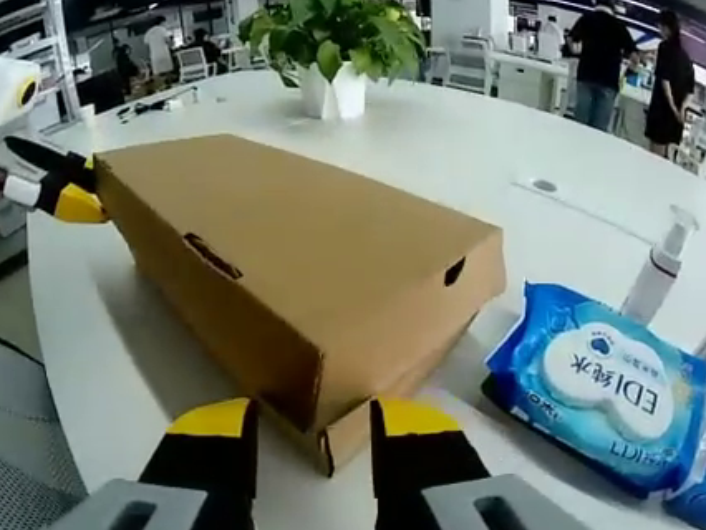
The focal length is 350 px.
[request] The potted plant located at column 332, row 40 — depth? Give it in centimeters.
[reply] 55
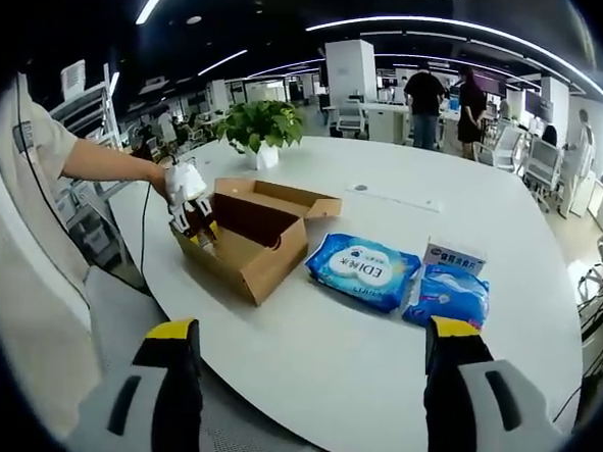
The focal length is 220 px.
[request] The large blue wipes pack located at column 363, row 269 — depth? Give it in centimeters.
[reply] 33
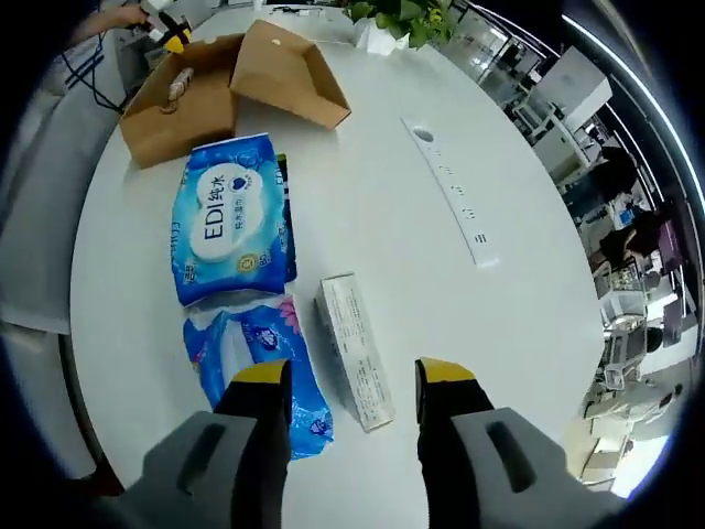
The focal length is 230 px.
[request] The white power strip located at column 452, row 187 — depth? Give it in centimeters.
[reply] 33
